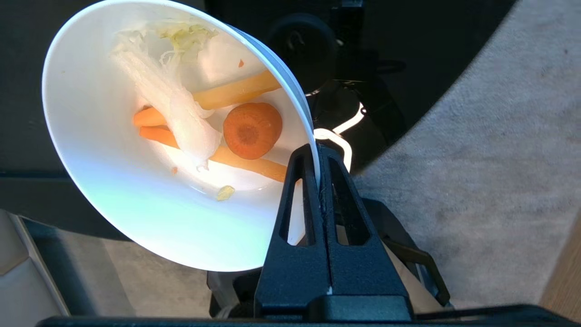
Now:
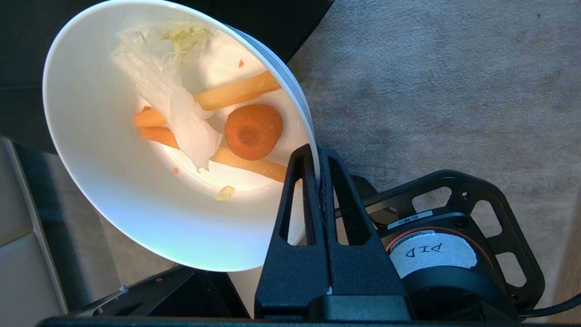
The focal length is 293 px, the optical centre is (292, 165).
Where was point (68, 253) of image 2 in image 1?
[65, 266]
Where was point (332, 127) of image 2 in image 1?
hidden
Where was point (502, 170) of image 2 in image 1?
[511, 192]
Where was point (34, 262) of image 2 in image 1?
[34, 286]
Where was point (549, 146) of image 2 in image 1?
[557, 172]
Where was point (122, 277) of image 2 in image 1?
[127, 287]
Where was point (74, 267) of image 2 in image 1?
[73, 279]
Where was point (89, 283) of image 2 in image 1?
[91, 293]
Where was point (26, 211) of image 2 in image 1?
[20, 238]
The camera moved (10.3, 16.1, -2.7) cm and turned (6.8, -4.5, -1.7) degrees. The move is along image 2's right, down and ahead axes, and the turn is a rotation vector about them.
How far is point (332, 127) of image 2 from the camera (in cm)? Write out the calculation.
In image 1: hidden, so can't triangulate
Depth ≈ 78.5 cm
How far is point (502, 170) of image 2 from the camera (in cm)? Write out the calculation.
In image 1: (511, 192)
Lens distortion: small
With the camera's turn undone = (511, 192) rotated by (-6.8, 4.5, 1.7) degrees = (553, 238)
Parallax in y = 238 − 170 = 68 px
Pixels from centre = 238 − 165 = 73 px
Depth = (focal length × move down − pixels from centre × move ahead) / parallax = (293 × 16.1 − 73 × (-2.7)) / 68 = (4717.3 − (-197.1)) / 68 = 4914.4 / 68 = 72.3 cm
